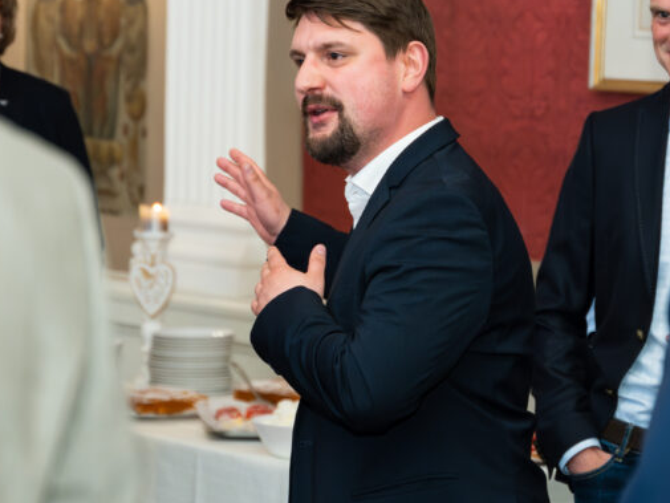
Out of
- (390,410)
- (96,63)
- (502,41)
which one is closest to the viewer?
(390,410)

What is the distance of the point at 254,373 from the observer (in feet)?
15.6

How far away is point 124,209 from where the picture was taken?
5.80m

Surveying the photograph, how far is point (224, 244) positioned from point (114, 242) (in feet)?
3.88

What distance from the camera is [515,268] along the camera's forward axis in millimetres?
1950

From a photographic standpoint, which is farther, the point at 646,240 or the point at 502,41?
the point at 502,41

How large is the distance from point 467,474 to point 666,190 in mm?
811

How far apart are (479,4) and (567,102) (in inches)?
18.4

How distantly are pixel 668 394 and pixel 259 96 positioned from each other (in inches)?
149

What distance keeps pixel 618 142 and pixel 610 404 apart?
48 cm

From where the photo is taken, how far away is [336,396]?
1.80m

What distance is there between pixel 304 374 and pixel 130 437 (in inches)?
36.4

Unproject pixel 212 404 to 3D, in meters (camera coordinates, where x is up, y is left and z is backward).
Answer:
(-0.34, 0.27, -3.08)

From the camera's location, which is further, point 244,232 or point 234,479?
point 244,232

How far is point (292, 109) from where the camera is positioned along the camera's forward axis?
491cm

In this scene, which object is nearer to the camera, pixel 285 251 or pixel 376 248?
pixel 376 248

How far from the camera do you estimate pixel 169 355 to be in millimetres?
3413

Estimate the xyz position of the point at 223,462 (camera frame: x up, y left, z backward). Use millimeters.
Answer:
(-431, 227, -2796)

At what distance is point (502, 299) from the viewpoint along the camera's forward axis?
193cm

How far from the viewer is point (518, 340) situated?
6.43 feet

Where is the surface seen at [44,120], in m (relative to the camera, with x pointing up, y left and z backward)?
(0.35, 0.78, -3.68)

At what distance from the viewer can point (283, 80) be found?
191 inches

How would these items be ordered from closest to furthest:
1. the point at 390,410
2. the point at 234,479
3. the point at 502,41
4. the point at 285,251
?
the point at 390,410 < the point at 285,251 < the point at 234,479 < the point at 502,41
